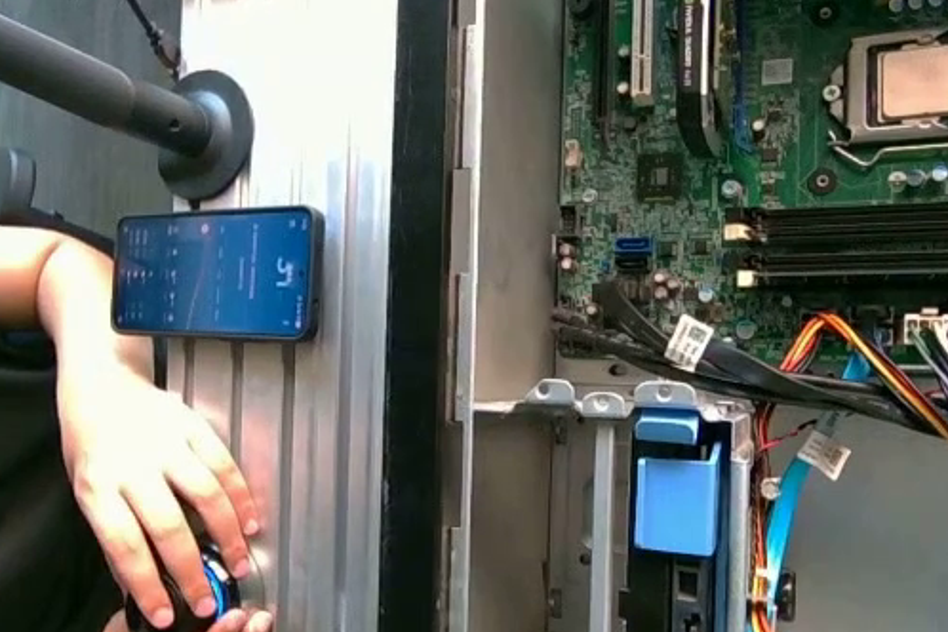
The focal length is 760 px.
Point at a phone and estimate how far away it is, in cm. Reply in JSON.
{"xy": [233, 275], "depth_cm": 45.7}
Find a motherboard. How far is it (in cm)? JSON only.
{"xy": [832, 107], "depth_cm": 32.5}
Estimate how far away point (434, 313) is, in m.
0.22
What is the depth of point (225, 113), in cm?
46.9
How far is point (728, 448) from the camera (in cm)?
22.1
